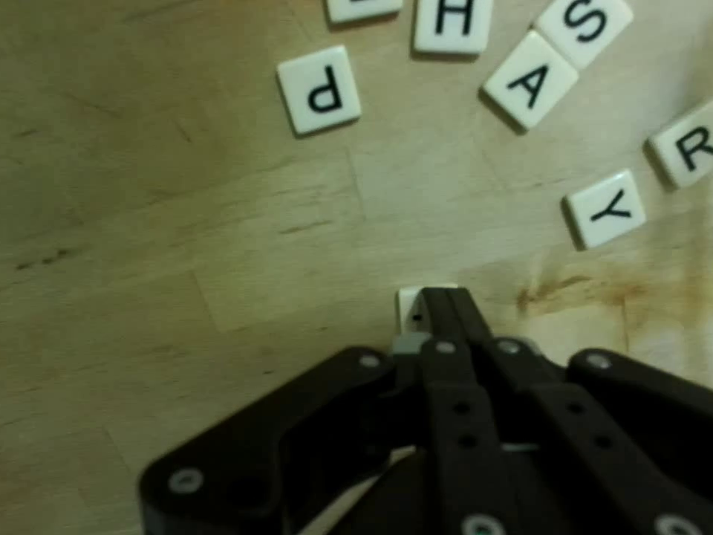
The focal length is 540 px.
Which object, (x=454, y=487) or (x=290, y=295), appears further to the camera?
(x=290, y=295)

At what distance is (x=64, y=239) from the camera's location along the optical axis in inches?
6.35

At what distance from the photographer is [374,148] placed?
15.5 centimetres

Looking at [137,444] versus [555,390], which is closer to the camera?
[555,390]

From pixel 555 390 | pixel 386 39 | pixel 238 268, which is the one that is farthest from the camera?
pixel 238 268

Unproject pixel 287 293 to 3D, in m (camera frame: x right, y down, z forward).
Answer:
(-0.022, 0.008, 0.172)

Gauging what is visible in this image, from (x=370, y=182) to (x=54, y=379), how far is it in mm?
124

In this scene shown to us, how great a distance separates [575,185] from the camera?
163 millimetres

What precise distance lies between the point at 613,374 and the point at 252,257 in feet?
0.34

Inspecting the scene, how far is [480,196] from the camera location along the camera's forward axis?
16.2cm

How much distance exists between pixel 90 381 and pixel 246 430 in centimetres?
11.0

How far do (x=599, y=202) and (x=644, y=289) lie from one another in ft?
0.12

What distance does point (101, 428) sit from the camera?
0.621 ft

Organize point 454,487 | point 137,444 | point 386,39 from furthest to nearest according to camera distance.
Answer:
point 137,444, point 386,39, point 454,487

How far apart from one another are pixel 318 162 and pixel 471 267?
0.189 ft

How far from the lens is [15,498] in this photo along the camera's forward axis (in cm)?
20.0

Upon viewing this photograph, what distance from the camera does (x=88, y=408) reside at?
0.610 feet

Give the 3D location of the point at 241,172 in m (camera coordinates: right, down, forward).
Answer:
(-0.033, -0.027, 0.156)

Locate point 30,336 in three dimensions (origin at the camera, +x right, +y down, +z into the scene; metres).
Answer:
(-0.106, 0.022, 0.174)

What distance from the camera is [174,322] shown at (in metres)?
0.17

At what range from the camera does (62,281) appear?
6.56 inches

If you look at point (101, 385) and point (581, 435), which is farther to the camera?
point (101, 385)
